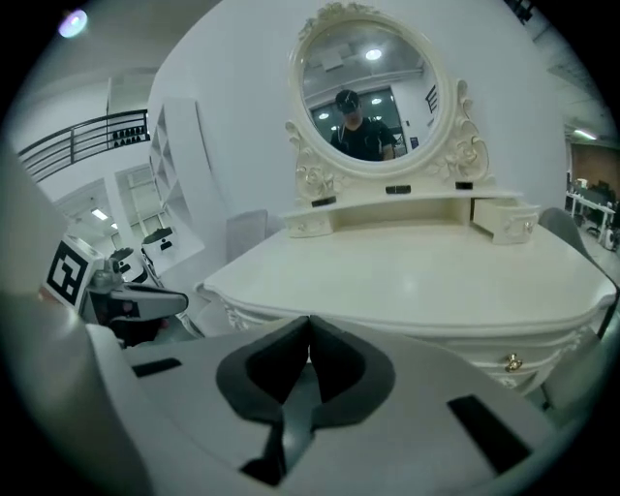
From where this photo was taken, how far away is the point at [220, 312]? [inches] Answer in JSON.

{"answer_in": 29.7}

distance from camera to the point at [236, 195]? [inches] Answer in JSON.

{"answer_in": 31.7}

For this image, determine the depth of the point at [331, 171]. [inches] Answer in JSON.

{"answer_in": 18.3}

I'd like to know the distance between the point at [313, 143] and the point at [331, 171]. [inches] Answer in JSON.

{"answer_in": 4.6}

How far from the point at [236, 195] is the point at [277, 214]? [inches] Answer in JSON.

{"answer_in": 13.3}

